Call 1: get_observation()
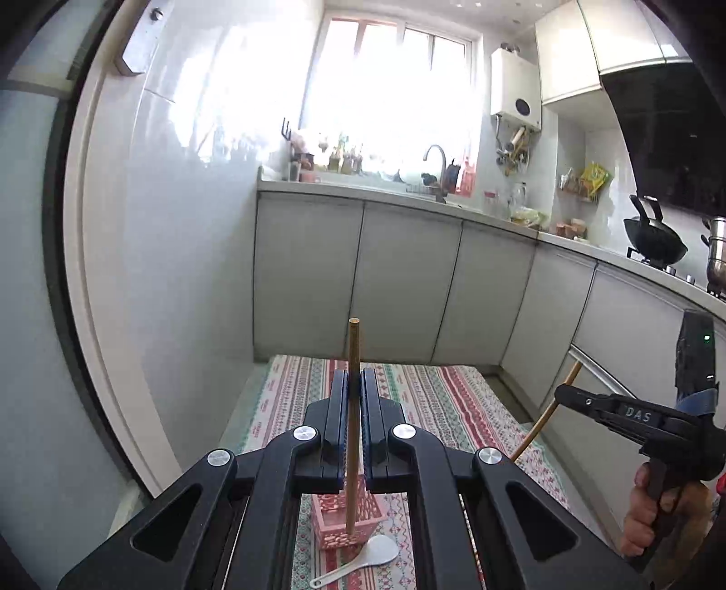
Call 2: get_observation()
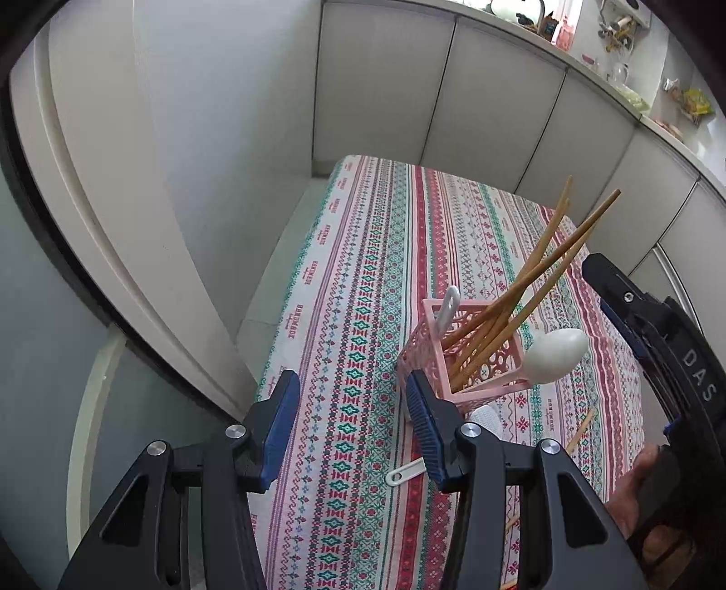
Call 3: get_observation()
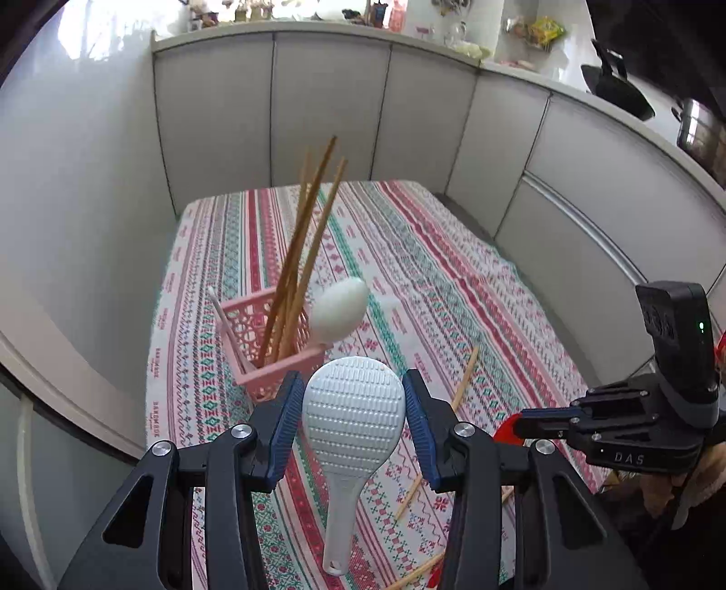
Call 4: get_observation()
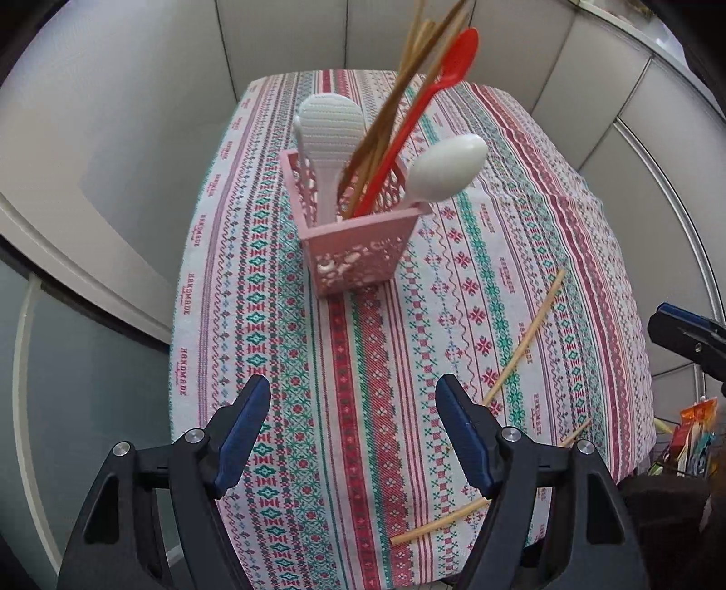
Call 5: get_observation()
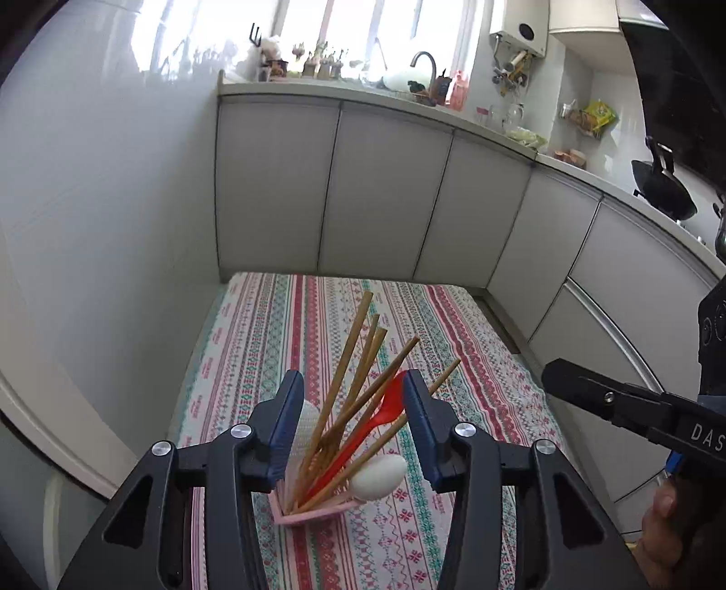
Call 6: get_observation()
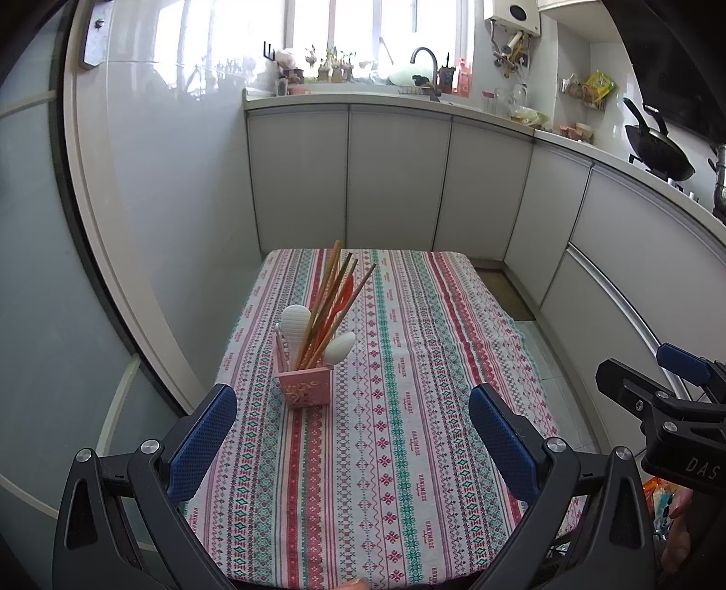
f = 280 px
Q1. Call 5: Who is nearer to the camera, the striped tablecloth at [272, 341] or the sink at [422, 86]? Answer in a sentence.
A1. The striped tablecloth at [272, 341] and the sink at [422, 86] differ in depth, and the closer of them is the striped tablecloth.

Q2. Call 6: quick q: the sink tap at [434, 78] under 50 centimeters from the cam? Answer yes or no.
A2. No

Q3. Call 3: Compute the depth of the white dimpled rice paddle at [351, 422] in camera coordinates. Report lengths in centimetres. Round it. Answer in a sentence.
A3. The depth of the white dimpled rice paddle at [351, 422] is 10 centimeters.

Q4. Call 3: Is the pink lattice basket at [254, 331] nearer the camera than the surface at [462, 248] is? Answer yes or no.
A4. Yes

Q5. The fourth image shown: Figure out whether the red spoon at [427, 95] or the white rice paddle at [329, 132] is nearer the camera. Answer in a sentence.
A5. Between the white rice paddle at [329, 132] and the red spoon at [427, 95], the one more in the foreground is the red spoon.

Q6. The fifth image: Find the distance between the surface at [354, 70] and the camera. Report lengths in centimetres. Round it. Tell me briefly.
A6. The surface at [354, 70] sits 105 centimeters from the camera.

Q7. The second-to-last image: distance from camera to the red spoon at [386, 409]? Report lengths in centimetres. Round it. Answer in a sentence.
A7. The red spoon at [386, 409] has a depth from the camera of 20 centimeters.

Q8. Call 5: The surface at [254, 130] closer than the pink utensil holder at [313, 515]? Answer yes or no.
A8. No

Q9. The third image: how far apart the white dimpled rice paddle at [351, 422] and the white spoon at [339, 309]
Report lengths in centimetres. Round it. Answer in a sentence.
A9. The distance separating the white dimpled rice paddle at [351, 422] and the white spoon at [339, 309] is roughly 10 centimeters.

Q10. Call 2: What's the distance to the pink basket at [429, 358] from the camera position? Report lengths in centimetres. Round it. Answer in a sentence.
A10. The estimated depth of the pink basket at [429, 358] from the camera is 18 centimeters.

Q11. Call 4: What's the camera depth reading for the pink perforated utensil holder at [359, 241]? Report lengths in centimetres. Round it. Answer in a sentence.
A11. The image puts the pink perforated utensil holder at [359, 241] at a depth of 16 centimeters.

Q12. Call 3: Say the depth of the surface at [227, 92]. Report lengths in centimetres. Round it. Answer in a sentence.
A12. The camera sees the surface at [227, 92] at a depth of 63 centimeters.

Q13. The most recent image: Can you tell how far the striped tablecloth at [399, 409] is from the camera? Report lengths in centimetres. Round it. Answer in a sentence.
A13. Measured from the camera, the striped tablecloth at [399, 409] is 41 centimeters away.

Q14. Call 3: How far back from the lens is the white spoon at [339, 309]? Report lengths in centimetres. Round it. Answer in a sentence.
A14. As far as I can tell, the white spoon at [339, 309] is 19 centimeters from the camera.

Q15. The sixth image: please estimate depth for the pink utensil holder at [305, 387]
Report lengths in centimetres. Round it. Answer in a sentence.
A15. From the lens, the pink utensil holder at [305, 387] is about 37 centimeters away.

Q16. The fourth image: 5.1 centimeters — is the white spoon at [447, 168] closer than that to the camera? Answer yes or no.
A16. No

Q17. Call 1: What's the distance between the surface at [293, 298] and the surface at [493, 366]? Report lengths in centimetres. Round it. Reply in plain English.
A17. Straight-line distance, the surface at [293, 298] to the surface at [493, 366]: 104 centimeters.

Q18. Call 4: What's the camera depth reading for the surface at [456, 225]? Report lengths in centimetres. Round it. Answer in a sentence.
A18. The camera is separated from the surface at [456, 225] by 27 centimeters.

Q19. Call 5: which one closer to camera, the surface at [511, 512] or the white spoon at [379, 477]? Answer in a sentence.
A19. Of the surface at [511, 512] and the white spoon at [379, 477], the shallower in depth is the white spoon at [379, 477].

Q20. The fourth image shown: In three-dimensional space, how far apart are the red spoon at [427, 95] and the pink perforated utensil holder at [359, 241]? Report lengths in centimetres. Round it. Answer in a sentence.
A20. distance from the red spoon at [427, 95] to the pink perforated utensil holder at [359, 241] is roughly 10 centimeters

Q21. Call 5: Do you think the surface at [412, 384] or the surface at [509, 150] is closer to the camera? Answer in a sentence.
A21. Between the surface at [412, 384] and the surface at [509, 150], the lens is nearest to the surface at [412, 384].

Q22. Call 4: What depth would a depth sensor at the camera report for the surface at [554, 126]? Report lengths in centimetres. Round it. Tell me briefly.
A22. The surface at [554, 126] is at a depth of 71 centimeters.

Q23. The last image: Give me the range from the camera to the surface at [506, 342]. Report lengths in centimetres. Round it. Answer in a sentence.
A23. The z-distance from the camera to the surface at [506, 342] is 52 centimeters.

